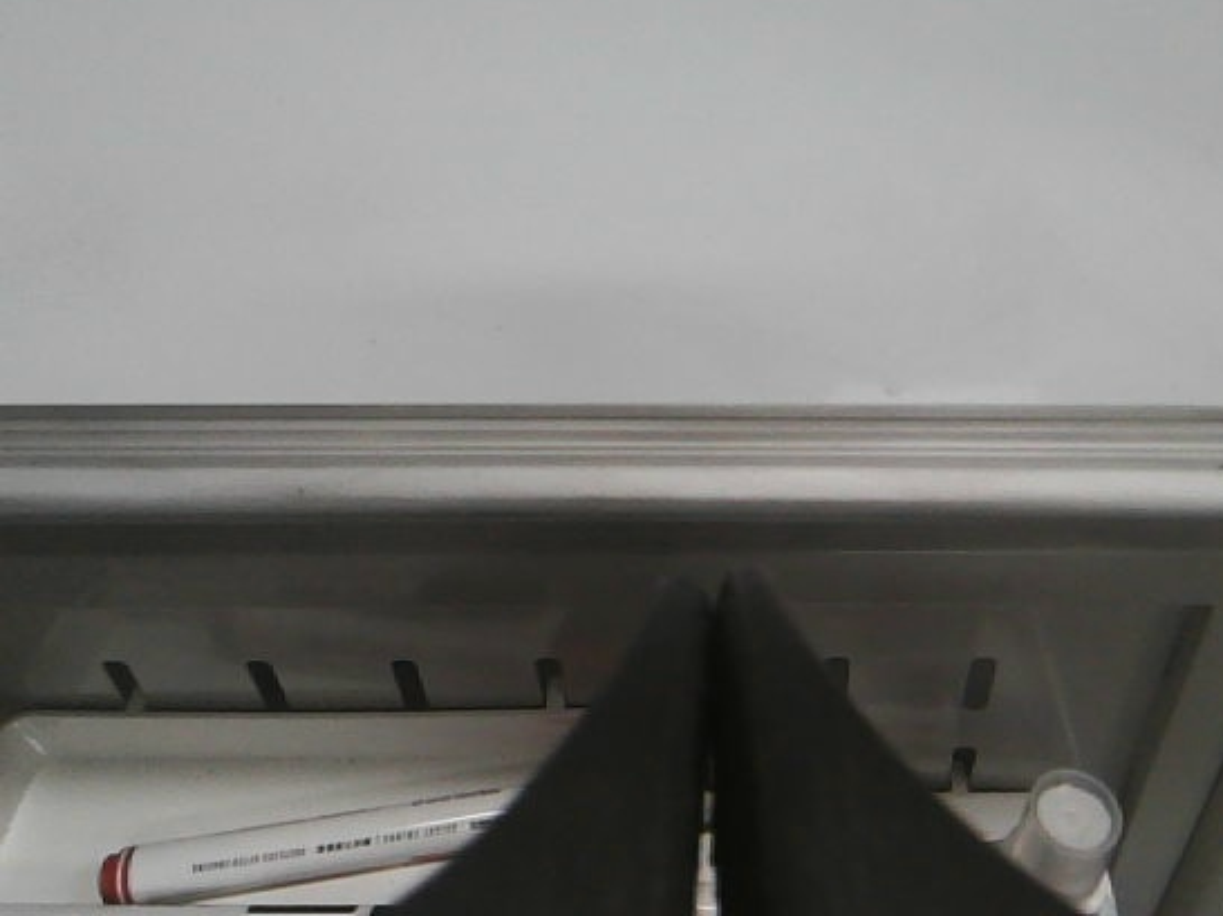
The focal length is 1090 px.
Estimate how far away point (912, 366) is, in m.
0.20
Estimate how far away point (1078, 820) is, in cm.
21.5
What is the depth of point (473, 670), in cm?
31.9
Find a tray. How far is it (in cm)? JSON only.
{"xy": [68, 782], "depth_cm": 31.6}
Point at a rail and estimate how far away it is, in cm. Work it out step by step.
Location: (673, 458)
Opposite edges: (676, 417), (676, 507)
Span in the image = 507 - 417 = 90 px
True span ≈ 1.6 cm
Distance from the camera = focal length · true span / span in the image = 1090 · 1.6 / 90 = 19.4 cm
